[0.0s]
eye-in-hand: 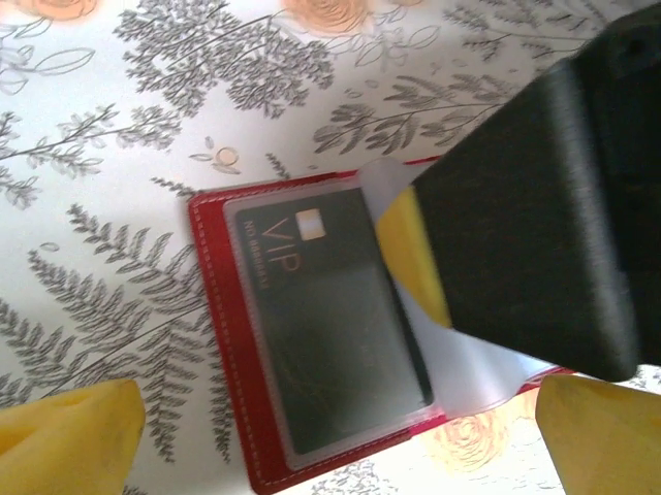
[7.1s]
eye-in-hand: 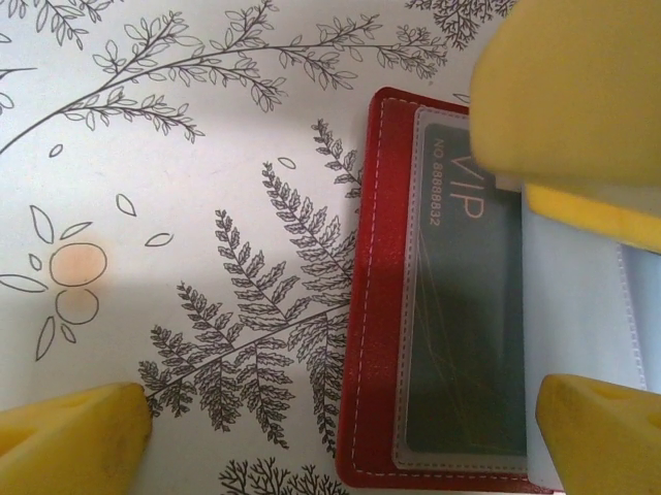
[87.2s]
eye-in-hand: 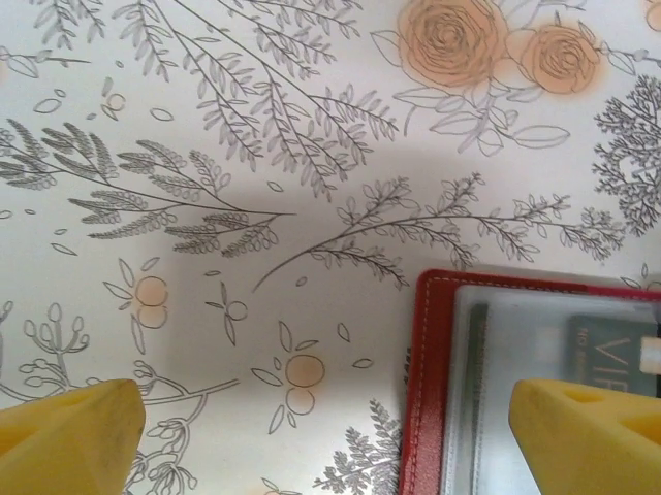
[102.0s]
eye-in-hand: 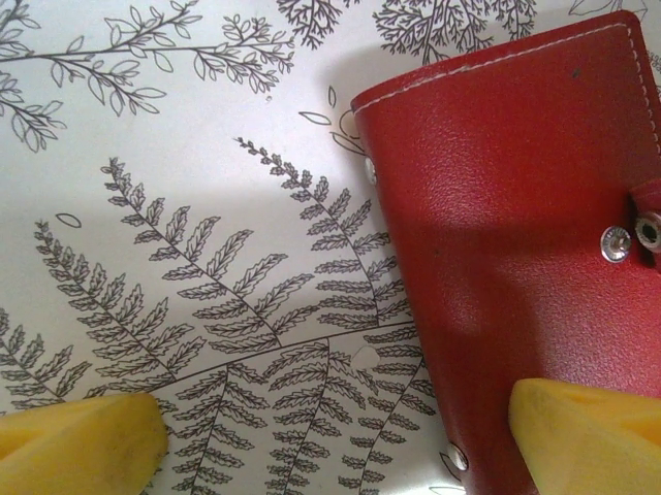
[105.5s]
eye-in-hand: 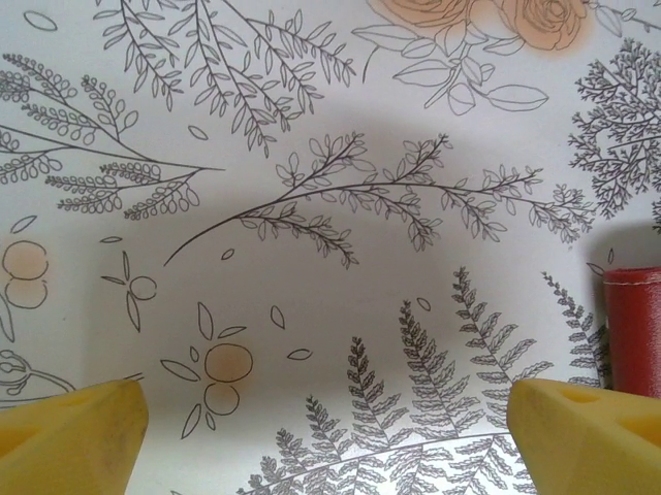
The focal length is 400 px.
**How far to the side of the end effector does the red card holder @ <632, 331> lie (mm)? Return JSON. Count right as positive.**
{"right_mm": 88}

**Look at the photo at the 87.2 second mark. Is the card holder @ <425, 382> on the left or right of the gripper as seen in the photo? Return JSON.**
{"answer": "right"}

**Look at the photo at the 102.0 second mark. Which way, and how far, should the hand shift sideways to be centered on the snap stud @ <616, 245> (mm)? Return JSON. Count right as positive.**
{"right_mm": 64}

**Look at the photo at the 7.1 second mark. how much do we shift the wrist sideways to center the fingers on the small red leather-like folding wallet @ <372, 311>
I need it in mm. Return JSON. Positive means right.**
{"right_mm": 8}

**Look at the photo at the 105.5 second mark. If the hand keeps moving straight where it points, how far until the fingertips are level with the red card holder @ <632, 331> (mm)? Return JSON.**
{"answer_mm": 28}

